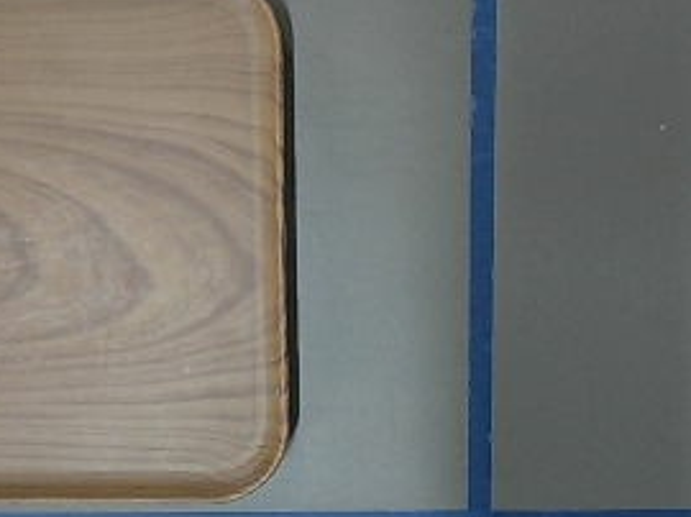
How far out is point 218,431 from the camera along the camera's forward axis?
50.7 centimetres

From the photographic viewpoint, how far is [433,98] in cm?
48.1

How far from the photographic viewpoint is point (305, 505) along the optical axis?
20.25 inches

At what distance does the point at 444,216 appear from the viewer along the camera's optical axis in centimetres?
49.0

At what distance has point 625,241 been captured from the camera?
0.490m

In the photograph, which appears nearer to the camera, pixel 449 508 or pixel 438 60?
pixel 438 60

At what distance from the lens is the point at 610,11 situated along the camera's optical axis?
473 mm

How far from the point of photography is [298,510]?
515 millimetres

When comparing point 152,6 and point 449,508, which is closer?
point 152,6

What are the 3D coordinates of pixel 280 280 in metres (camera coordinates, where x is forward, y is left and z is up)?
(0.491, 0.027, -0.009)

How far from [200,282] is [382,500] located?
0.404 ft

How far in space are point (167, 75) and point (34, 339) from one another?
125mm

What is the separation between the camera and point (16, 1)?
0.478 meters

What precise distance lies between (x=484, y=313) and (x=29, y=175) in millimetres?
197

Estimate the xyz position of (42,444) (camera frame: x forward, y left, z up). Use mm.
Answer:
(511, 130, -80)

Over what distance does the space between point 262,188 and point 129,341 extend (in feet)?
0.285

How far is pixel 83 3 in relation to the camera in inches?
18.78

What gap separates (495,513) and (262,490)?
0.101m

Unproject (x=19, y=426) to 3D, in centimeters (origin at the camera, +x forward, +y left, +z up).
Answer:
(51.0, 14.0, -7.2)

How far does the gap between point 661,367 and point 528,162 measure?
105mm
